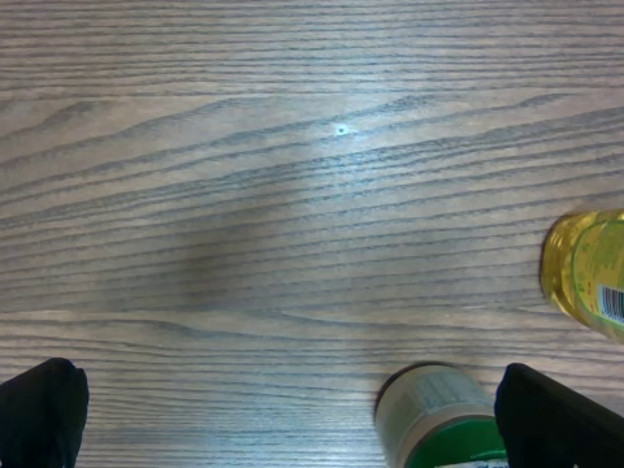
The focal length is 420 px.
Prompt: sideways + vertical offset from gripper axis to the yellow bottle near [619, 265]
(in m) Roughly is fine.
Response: 0.15 meters to the right, 0.02 meters down

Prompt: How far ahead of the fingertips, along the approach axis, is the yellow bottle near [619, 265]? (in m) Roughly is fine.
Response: approximately 0.09 meters

